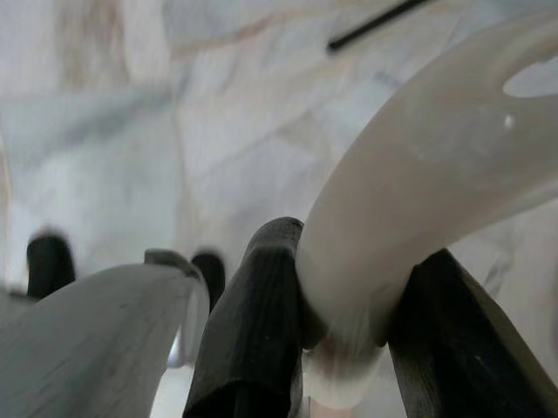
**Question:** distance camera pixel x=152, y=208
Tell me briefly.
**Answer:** The z-distance from the camera to pixel x=152, y=208 is 64.8cm.

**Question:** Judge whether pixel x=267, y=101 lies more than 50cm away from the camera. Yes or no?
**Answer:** yes

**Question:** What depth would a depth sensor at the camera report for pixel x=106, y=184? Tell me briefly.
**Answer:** The distance from the camera to pixel x=106, y=184 is 64.1cm.

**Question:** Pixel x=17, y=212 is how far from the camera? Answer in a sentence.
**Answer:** Seen from the camera, pixel x=17, y=212 lies at a depth of 63.1cm.

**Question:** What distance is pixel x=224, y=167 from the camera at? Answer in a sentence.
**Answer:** From where the picture was taken, pixel x=224, y=167 is about 65.9cm away.

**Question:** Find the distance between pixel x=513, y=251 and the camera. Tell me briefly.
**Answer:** The photo places pixel x=513, y=251 at a depth of 73.6cm.

